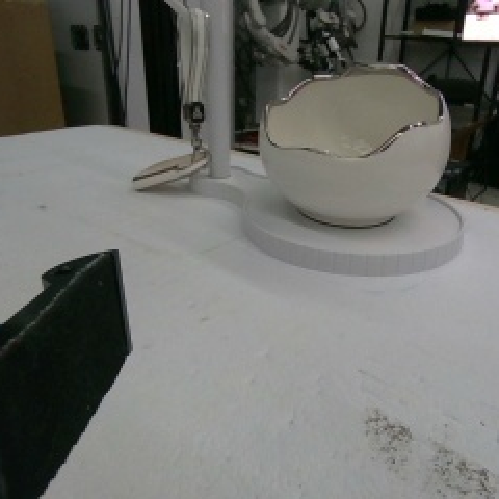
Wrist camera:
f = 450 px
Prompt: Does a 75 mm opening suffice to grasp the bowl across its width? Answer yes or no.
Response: no

